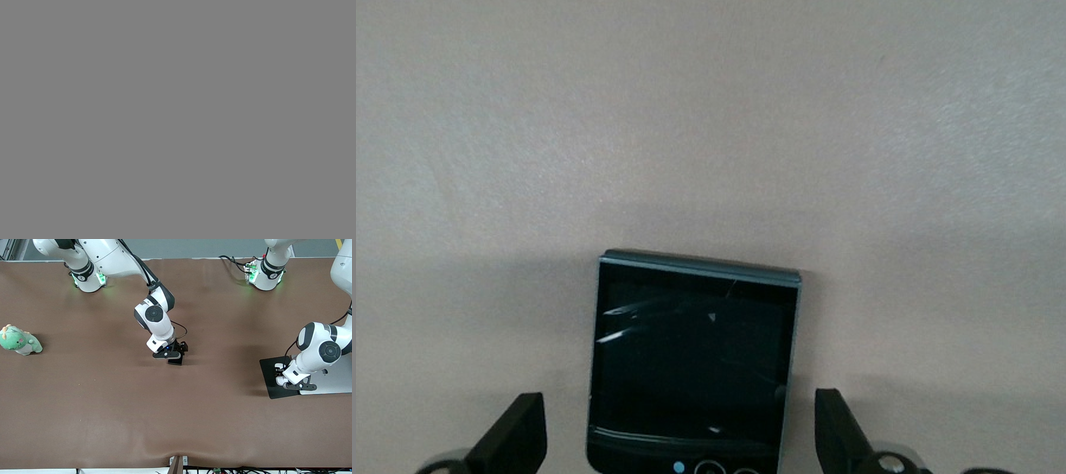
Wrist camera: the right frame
Operator: Fingertips: closer than 4.7 cm to the phone at (690, 349)? True or false?
Robot: true
